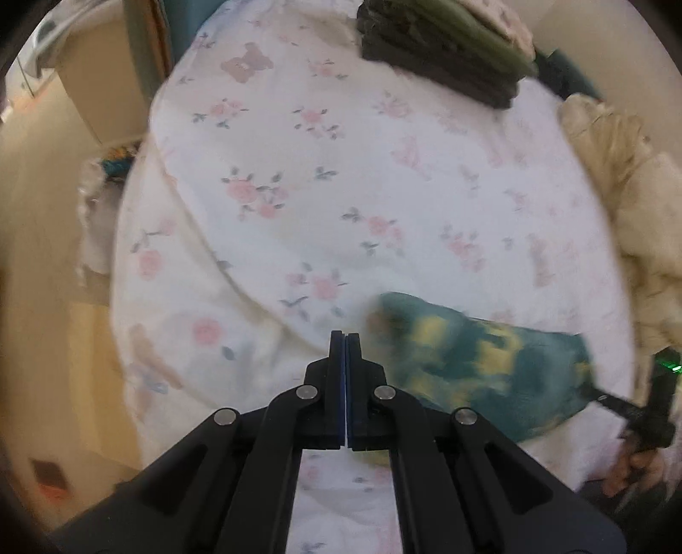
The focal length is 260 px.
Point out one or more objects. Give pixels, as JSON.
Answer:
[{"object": "pants", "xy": [490, 367]}, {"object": "cream blanket", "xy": [618, 182]}]

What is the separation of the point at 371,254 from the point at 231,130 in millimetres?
183

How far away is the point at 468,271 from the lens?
24.1 cm

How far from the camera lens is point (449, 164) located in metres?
0.273

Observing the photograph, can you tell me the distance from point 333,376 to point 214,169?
20.0 cm

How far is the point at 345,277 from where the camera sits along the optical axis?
20.6 cm

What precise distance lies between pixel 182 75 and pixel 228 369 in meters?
0.330

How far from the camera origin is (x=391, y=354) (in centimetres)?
18.5

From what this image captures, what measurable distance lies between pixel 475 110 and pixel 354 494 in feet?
1.773

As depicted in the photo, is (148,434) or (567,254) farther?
(567,254)

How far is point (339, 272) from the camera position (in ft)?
0.676

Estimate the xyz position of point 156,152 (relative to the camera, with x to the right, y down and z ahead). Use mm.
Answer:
(-179, -117, 186)

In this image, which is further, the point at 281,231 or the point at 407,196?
the point at 407,196

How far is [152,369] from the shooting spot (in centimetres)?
14.5

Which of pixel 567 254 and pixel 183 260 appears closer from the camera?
pixel 183 260

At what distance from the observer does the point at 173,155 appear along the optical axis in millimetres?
191

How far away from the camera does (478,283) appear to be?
0.791ft

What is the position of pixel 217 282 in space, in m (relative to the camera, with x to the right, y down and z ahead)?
(-0.090, 0.006, 0.175)
